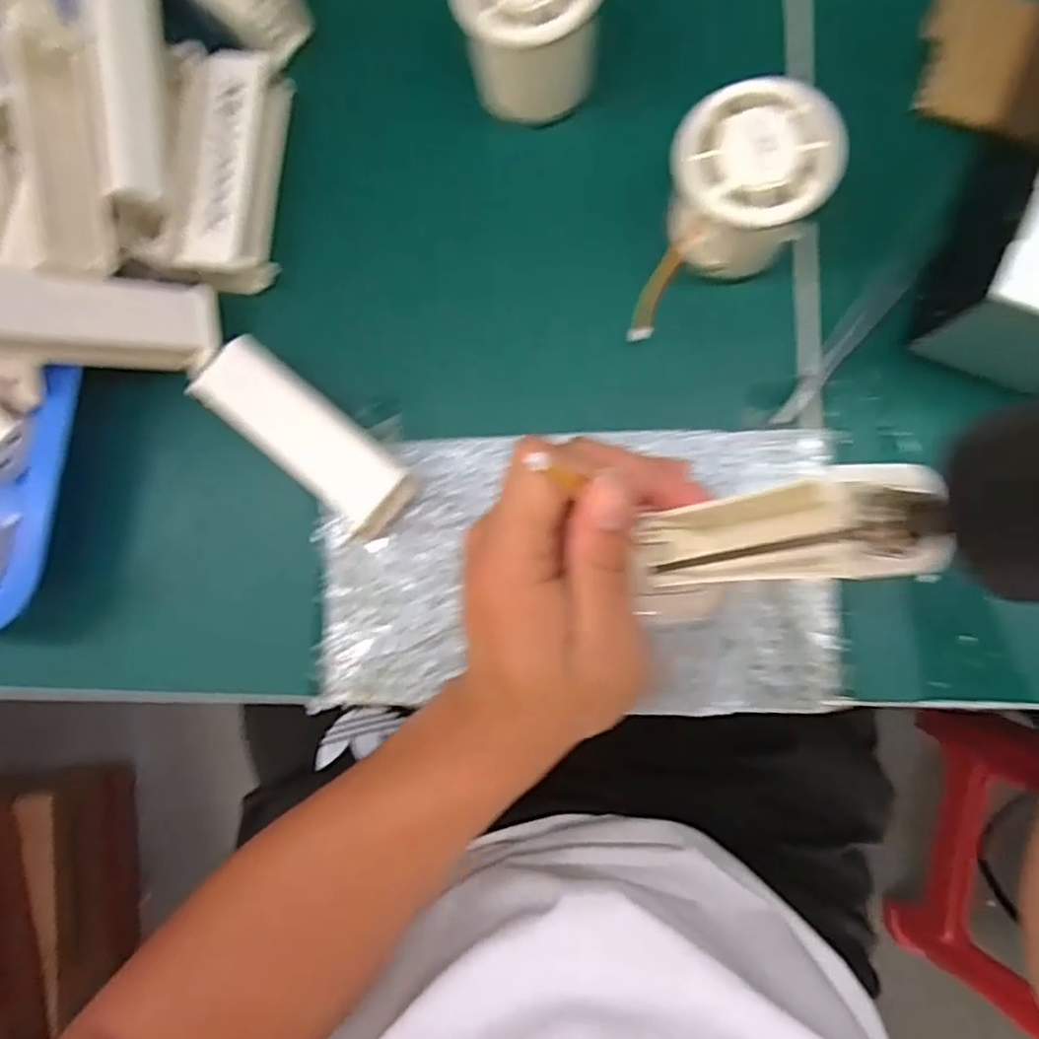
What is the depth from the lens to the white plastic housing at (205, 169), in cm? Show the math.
Edges: (245, 51), (199, 283)
Physical span parallel to the image plane ≈ 10.9 cm
Apparent span = √((245 − 199)² + (283 − 51)²) = 237 px
Focal length ≈ 710 px
Distance from the camera = focal length × physical span ÷ apparent span = 710 × 10.9 ÷ 237 = 32.7 cm
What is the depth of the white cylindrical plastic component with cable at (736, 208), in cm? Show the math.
Edges: (827, 97), (626, 337)
Physical span parallel to the image plane ≈ 13.2 cm
Apparent span = √((827 − 626)² + (337 − 97)²) = 313 px
Distance from the camera = focal length × physical span ÷ apparent span = 710 × 13.2 ÷ 313 = 29.9 cm
